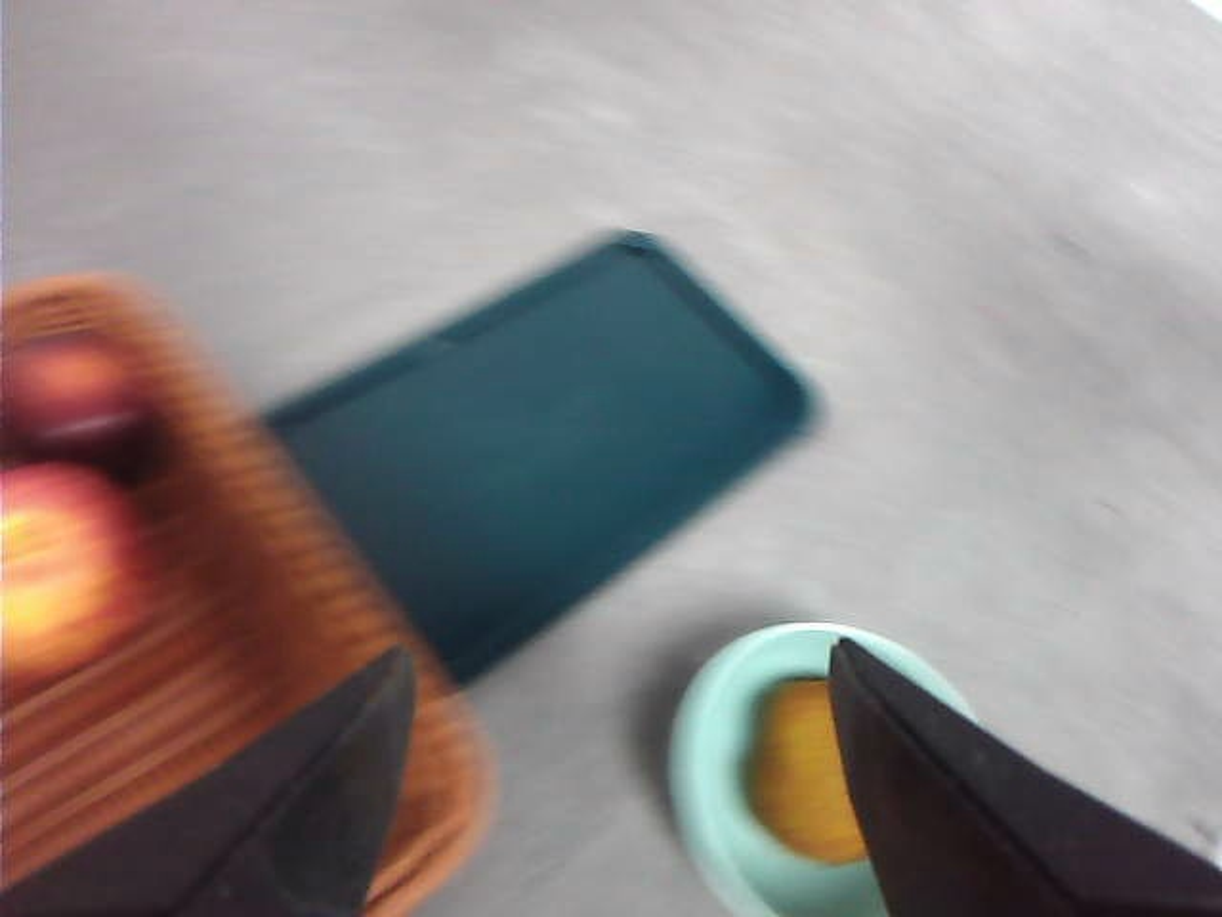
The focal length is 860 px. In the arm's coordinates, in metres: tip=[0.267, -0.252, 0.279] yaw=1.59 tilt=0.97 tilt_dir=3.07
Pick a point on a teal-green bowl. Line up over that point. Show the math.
Teal-green bowl: pixel (749, 868)
Where the gripper would land: (550, 915)
Offset right in the image ≈ 0.079 m
Offset up in the image ≈ 0.018 m
Image right, in the arm's axes = (cos(yaw), sin(yaw)) = (cos(1.59), sin(1.59)) = (-0.019, 1.000)
Image up, in the arm's axes = (-sin(yaw), cos(yaw)) = (-1.000, -0.019)
Move = offset right × image right + offset up × image up = 0.079 × (-0.019, 1.000) + 0.018 × (-1.000, -0.019) = (-0.020, 0.079) m
Target = tip + move = (0.267, -0.252) + (-0.020, 0.079) = (0.247, -0.173) m
Length of the move = √((-0.020)² + 0.079²) = 0.081 m
Already lined up (within 0.02 m)? 0.081 ≥ 0.02, so no
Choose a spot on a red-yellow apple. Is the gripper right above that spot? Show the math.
Red-yellow apple: pixel (69, 530)
Where the gripper would land: (550, 915)
Offset right in the image ≈ -0.175 m
Offset up in the image ≈ 0.107 m
Image right, in the arm's axes = (cos(yaw), sin(yaw)) = (cos(1.59), sin(1.59)) = (-0.019, 1.000)
Image up, in the arm's axes = (-sin(yaw), cos(yaw)) = (-1.000, -0.019)
Move = offset right × image right + offset up × image up = -0.175 × (-0.019, 1.000) + 0.107 × (-1.000, -0.019) = (-0.104, -0.177) m
Target = tip + move = (0.267, -0.252) + (-0.104, -0.177) = (0.163, -0.429) m
Length of the move = √((-0.104)² + (-0.177)²) = 0.205 m
Lined up (within 0.02 m)? 0.205 ≥ 0.02, so no
